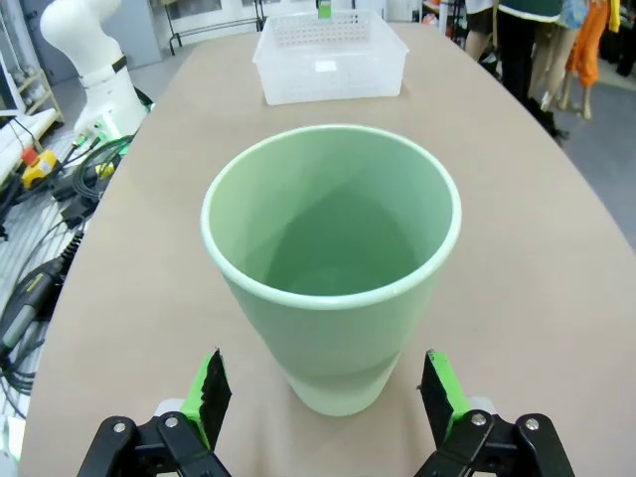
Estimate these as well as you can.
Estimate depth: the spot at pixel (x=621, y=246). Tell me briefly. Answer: 285 mm from the camera.
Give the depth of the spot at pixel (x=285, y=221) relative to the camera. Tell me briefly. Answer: Approximately 169 mm.
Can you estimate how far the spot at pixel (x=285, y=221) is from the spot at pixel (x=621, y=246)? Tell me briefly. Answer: Roughly 354 mm.
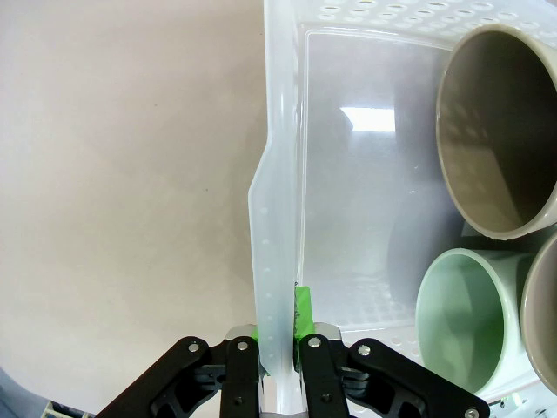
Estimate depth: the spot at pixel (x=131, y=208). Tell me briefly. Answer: 188 mm from the camera.
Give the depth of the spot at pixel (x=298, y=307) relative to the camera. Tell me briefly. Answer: Approximately 126 mm.
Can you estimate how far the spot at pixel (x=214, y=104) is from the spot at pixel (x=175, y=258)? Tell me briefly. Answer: Roughly 102 mm.
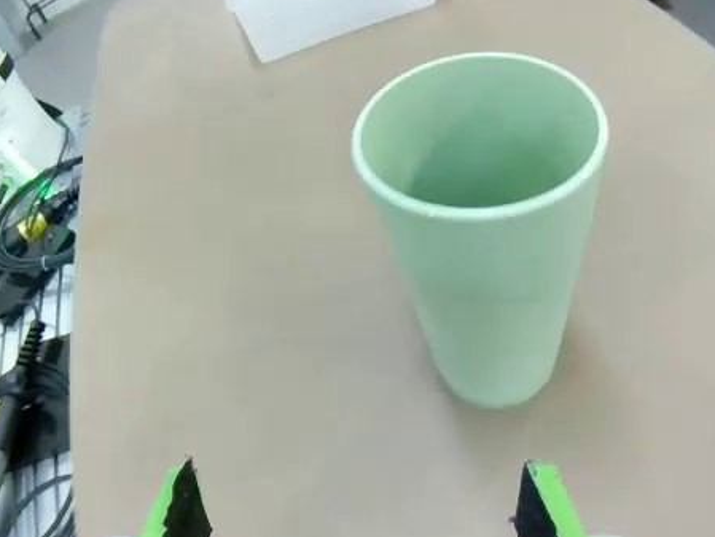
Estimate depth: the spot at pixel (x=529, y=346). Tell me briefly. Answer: 235 mm from the camera.
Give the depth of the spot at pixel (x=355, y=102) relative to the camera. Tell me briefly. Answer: Approximately 477 mm.
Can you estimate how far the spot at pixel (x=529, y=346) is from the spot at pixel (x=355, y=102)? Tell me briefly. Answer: Roughly 306 mm.
